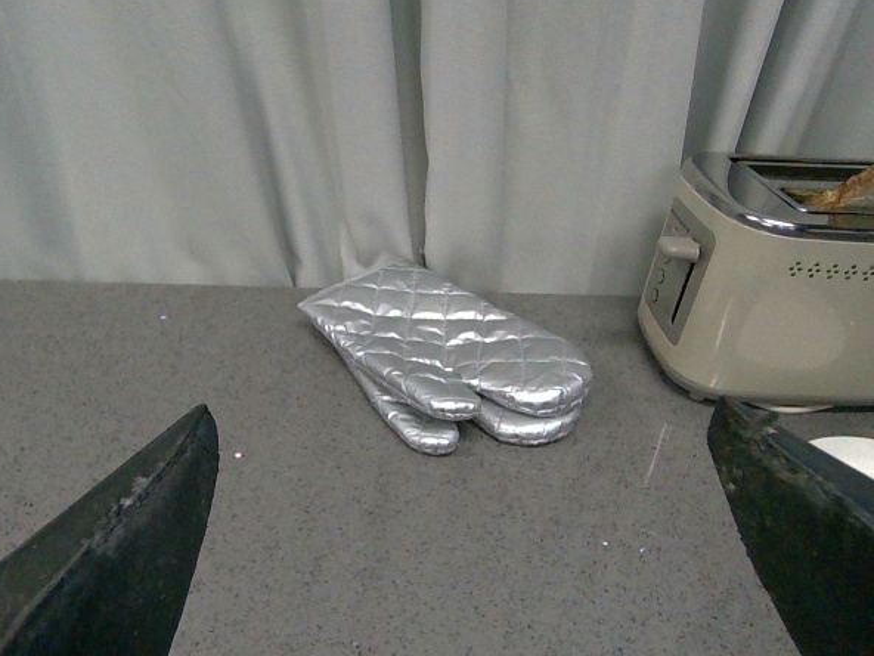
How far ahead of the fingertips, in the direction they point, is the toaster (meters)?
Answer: Around 0.322 m.
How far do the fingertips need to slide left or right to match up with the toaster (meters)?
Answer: Right: 0.271 m.
